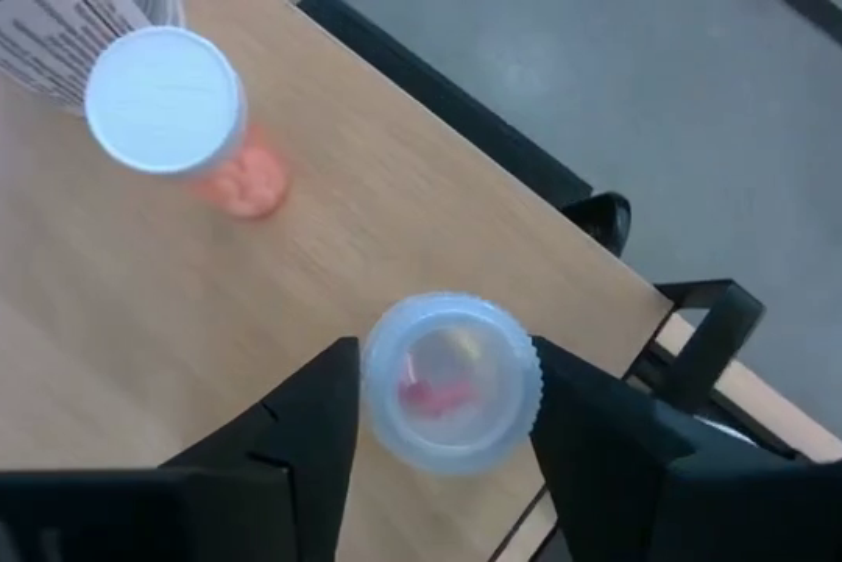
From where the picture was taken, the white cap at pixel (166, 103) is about 4 inches away.
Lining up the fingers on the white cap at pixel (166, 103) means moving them 2 inches to the left and 2 inches up.
